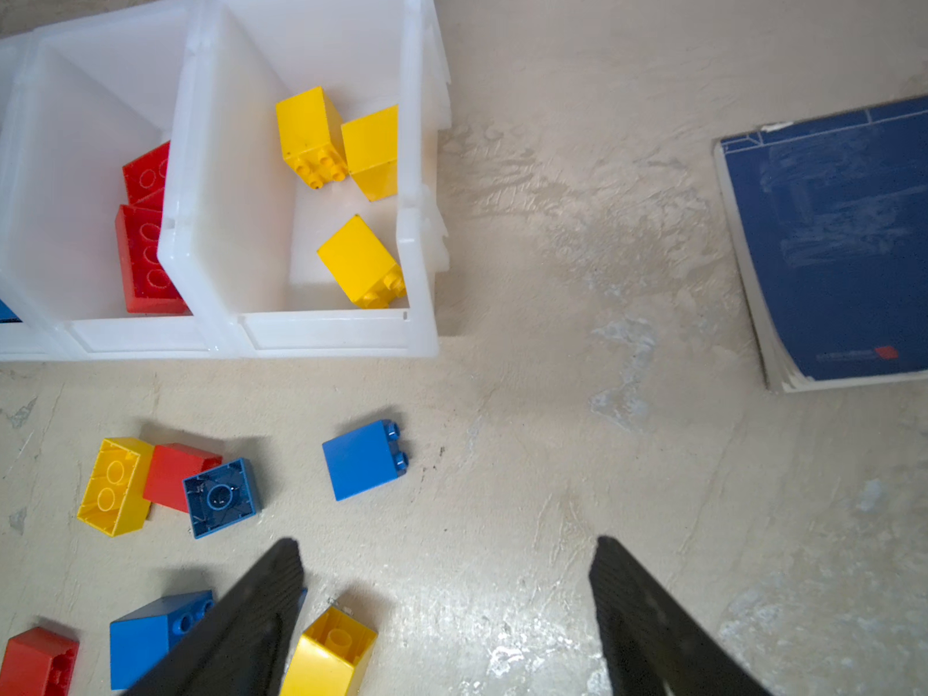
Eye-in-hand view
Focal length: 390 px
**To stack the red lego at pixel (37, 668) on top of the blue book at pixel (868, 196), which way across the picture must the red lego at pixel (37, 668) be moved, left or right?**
right

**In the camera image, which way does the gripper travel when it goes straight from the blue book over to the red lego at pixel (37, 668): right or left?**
left

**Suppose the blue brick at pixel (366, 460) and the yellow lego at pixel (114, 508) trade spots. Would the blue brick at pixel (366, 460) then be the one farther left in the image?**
yes

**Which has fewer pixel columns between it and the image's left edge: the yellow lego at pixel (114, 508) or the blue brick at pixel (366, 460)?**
the yellow lego

